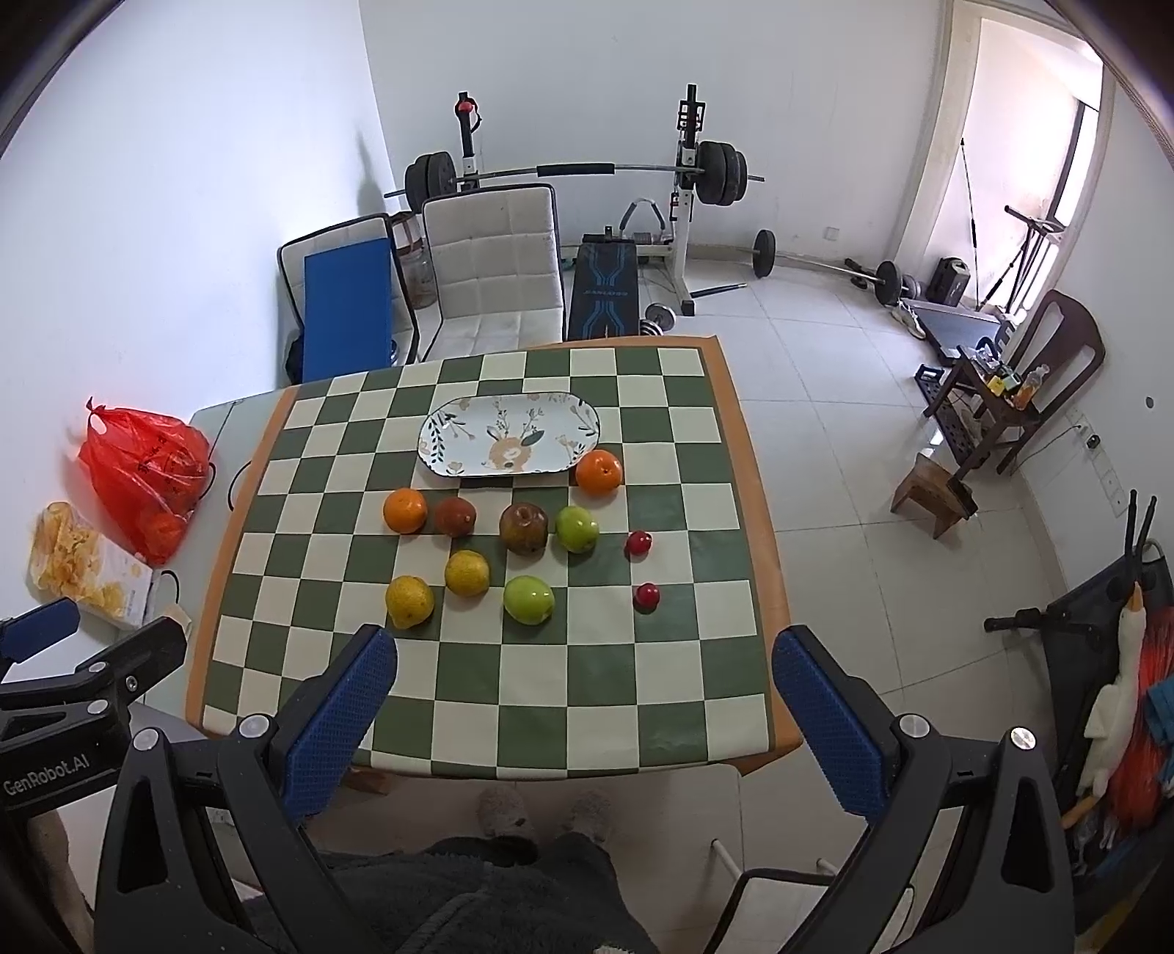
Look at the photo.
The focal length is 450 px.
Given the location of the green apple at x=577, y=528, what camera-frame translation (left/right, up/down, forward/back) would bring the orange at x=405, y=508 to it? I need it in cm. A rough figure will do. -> right by 23 cm, down by 2 cm, back by 2 cm
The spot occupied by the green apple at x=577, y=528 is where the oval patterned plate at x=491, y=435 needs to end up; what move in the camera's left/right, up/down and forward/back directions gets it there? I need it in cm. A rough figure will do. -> right by 13 cm, down by 13 cm, back by 13 cm
